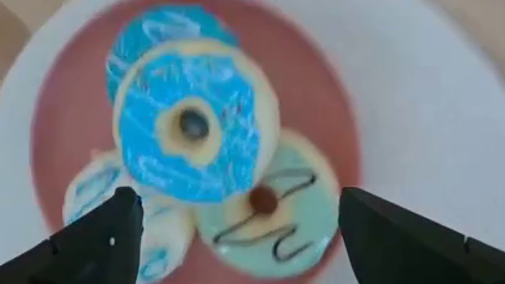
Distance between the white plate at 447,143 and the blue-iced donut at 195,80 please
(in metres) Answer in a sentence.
Between the white plate at 447,143 and the blue-iced donut at 195,80, the distance is 0.147 m.
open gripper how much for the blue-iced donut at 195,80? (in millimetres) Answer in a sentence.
The blue-iced donut at 195,80 is approximately 79 mm in width.
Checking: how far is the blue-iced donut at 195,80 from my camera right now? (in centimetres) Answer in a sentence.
The blue-iced donut at 195,80 lies at roughly 18.4 cm from the camera.
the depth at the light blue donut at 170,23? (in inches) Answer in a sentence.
The distance between the lens and the light blue donut at 170,23 is 8.6 in.
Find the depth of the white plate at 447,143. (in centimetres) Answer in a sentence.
In this image, the depth of the white plate at 447,143 is roughly 22.3 cm.
